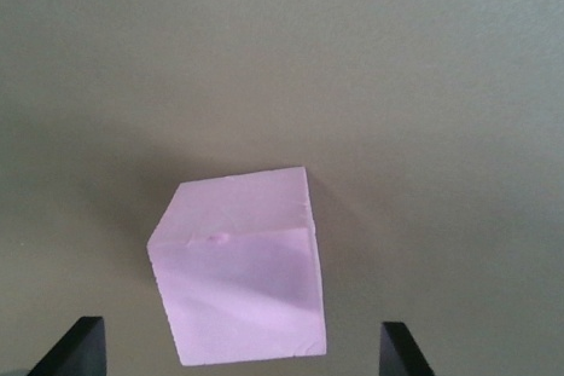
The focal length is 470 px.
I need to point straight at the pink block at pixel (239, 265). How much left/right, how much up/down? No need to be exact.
Left: 0 centimeters, up: 3 centimeters.
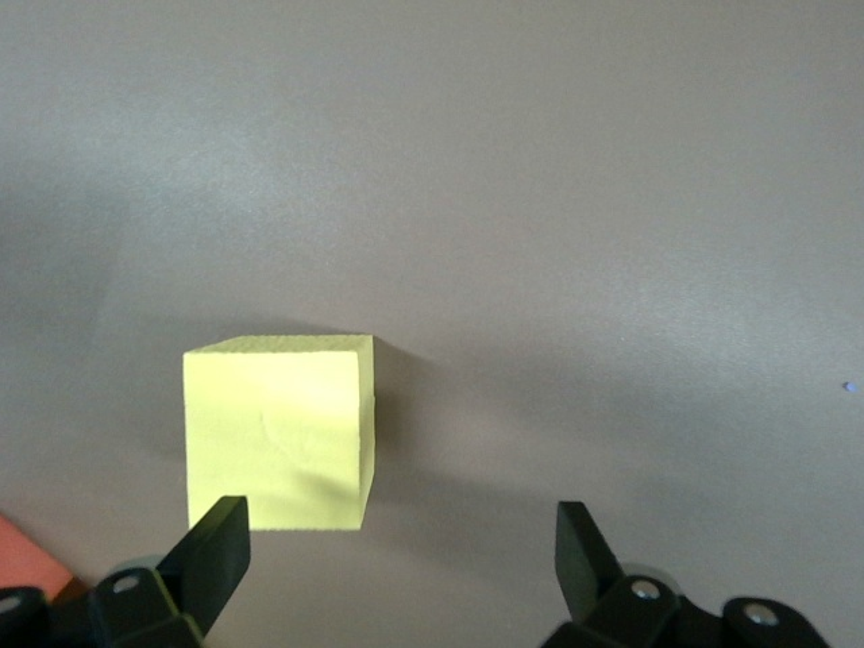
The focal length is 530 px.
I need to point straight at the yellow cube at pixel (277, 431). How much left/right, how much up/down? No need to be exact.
Left: 4 centimeters, up: 3 centimeters.
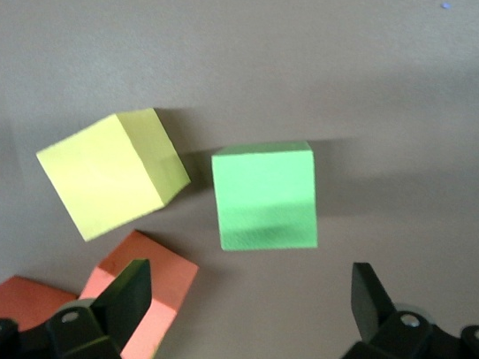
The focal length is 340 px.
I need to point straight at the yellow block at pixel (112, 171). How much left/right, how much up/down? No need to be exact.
Left: 9 centimeters, up: 4 centimeters.
